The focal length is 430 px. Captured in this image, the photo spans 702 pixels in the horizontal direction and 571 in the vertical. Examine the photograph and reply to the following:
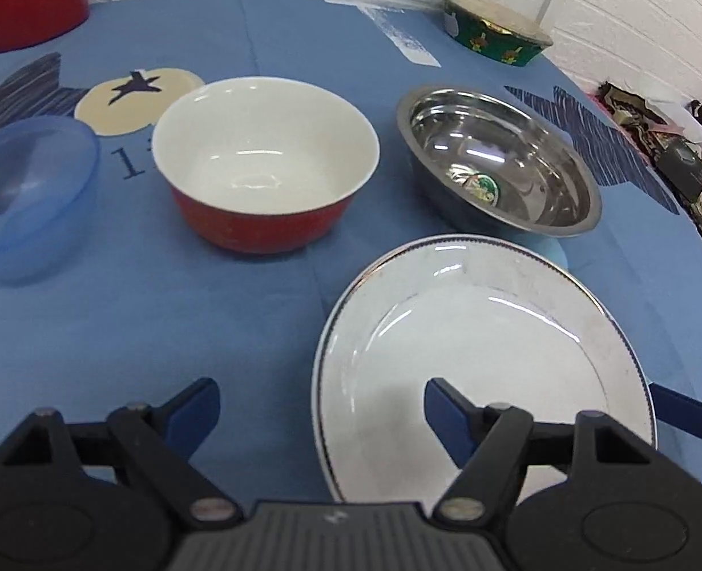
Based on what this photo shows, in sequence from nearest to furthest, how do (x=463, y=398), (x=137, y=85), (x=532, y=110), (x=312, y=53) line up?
(x=463, y=398) → (x=137, y=85) → (x=312, y=53) → (x=532, y=110)

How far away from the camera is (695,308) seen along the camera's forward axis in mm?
288

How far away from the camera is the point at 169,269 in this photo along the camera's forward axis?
0.20 m

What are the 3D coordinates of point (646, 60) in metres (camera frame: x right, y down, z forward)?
(0.663, -0.496, 0.675)

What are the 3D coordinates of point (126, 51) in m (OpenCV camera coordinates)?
(-0.213, -0.224, 0.320)

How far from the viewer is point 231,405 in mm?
170

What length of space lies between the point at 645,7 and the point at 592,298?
80.3 cm

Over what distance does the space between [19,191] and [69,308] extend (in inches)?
4.03

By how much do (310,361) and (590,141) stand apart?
40.1 cm

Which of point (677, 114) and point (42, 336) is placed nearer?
point (42, 336)

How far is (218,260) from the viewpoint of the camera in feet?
0.69

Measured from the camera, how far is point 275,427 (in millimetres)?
169

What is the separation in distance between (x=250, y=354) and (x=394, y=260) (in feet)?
0.25

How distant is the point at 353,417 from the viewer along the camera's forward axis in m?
0.16

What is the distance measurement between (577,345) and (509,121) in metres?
0.17

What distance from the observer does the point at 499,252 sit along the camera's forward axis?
0.21m

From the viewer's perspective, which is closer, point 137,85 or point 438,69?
point 137,85

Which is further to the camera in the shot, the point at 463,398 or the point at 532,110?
the point at 532,110

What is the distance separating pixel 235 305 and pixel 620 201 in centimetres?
36.0

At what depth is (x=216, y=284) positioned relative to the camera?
0.660 feet

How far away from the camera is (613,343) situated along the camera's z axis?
188 millimetres

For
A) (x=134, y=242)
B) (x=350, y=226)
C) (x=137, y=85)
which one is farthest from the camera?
(x=137, y=85)

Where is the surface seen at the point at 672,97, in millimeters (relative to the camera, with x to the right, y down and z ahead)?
(831, -477, 778)
